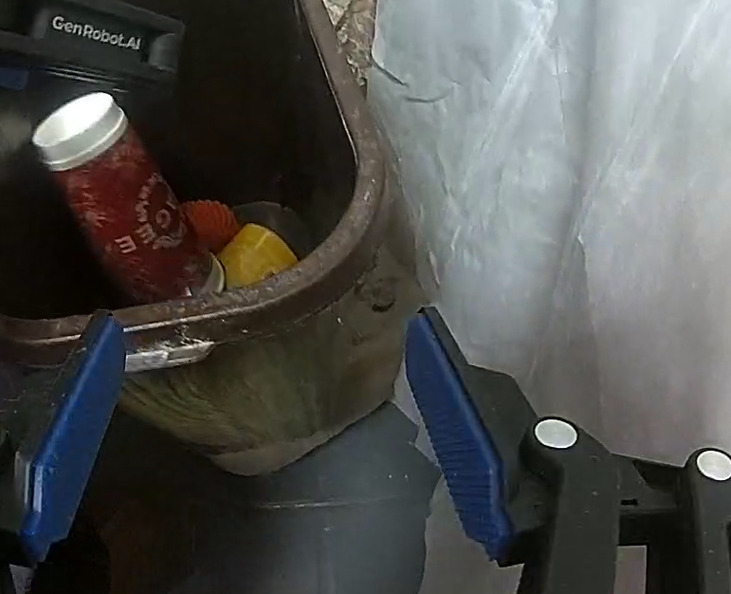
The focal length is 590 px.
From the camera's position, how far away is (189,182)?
50.9 cm

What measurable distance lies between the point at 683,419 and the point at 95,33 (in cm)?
16.8

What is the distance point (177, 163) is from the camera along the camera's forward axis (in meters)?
0.488

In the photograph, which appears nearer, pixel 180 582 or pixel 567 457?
pixel 567 457

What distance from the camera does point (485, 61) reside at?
321 millimetres

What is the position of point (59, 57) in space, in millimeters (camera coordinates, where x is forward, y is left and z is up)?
(116, 72, 55)

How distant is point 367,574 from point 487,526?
0.598m

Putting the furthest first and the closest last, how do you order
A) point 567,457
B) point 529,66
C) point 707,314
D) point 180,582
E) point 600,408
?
point 180,582
point 529,66
point 600,408
point 707,314
point 567,457

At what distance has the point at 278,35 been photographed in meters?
0.379

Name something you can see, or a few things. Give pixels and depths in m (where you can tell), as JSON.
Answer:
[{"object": "red cup", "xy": [131, 212], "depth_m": 0.355}, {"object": "grey cylinder", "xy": [141, 570]}]

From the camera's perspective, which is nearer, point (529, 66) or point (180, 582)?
point (529, 66)

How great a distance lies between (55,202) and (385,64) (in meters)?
0.286

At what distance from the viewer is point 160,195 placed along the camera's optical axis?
372 mm

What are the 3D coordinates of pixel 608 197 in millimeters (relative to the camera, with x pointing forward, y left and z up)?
(156, -70, 25)

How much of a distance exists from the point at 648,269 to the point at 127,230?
32.2 cm

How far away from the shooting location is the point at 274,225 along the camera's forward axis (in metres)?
0.558

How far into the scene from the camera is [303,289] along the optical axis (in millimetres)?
210

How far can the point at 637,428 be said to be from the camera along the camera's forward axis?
136 mm
